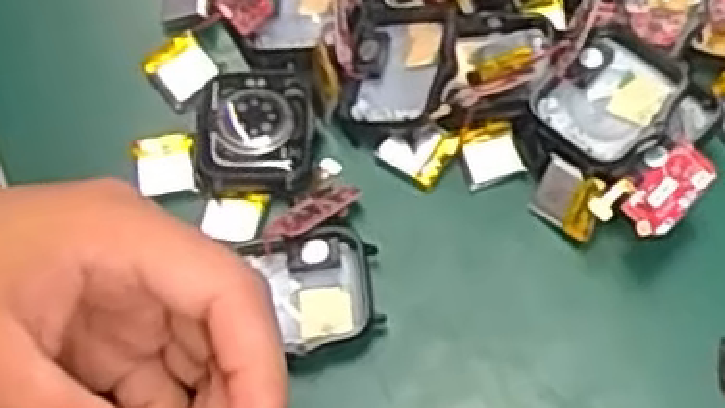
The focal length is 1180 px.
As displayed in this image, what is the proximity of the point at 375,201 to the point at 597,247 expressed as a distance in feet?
0.233

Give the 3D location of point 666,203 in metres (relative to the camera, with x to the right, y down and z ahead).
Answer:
(0.088, 0.000, 0.336)

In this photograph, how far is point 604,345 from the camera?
1.143 ft

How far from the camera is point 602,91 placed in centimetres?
36.0

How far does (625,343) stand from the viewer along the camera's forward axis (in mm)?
347

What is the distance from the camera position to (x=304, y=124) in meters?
0.375

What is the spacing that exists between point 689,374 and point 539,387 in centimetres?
4.4

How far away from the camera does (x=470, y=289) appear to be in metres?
0.363

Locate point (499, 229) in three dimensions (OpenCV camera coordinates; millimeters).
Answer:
(43, 8, 368)

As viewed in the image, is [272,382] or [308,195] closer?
[272,382]

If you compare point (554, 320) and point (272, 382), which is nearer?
point (272, 382)

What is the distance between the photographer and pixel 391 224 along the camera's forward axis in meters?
0.372

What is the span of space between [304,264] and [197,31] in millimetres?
97

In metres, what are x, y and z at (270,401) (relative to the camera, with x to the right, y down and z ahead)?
(-0.021, 0.046, 0.281)

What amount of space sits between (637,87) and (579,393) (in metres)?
0.096

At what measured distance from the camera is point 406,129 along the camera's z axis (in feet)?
1.229

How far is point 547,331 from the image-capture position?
35.3 cm

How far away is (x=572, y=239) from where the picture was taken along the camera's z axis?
35.7 centimetres

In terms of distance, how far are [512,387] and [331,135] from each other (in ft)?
0.326
